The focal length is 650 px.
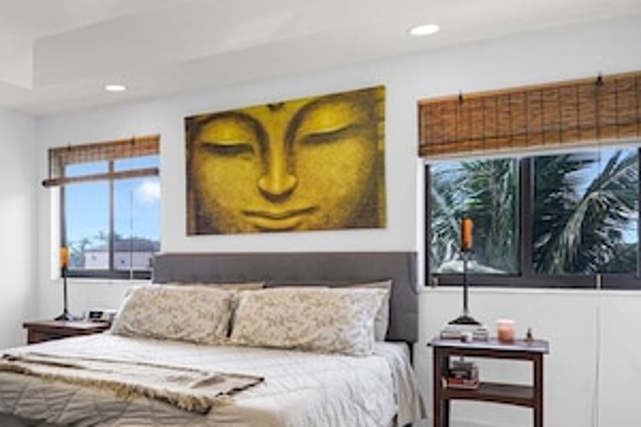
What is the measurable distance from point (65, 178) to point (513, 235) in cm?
351

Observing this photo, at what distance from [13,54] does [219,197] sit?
5.68ft

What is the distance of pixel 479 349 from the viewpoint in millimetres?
3553

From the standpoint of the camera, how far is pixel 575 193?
4.10 m

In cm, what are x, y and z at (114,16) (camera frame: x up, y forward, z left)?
(120, 387, 125)

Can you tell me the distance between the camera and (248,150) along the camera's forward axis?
4652 mm

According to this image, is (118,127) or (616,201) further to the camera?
(118,127)

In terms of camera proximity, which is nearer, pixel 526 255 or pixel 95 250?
pixel 526 255

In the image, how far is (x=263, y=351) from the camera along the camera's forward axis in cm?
358

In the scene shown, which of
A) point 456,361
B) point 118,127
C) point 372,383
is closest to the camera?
point 372,383

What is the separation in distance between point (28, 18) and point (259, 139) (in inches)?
67.4

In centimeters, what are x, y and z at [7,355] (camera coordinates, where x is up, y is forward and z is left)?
(-72, 304, 157)

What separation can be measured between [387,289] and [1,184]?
3248 mm

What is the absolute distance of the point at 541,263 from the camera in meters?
4.10

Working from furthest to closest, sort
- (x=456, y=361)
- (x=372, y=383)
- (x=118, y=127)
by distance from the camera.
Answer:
(x=118, y=127), (x=456, y=361), (x=372, y=383)

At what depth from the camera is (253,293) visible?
157 inches

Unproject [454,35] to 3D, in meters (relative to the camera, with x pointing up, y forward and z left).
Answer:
(1.00, 4.02, -0.72)

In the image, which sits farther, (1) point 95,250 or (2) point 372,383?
(1) point 95,250

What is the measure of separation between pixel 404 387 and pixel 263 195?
163 cm

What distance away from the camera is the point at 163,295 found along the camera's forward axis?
162 inches

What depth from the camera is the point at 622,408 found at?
12.5ft

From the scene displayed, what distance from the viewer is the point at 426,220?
4.34 metres

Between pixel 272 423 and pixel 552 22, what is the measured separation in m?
2.81
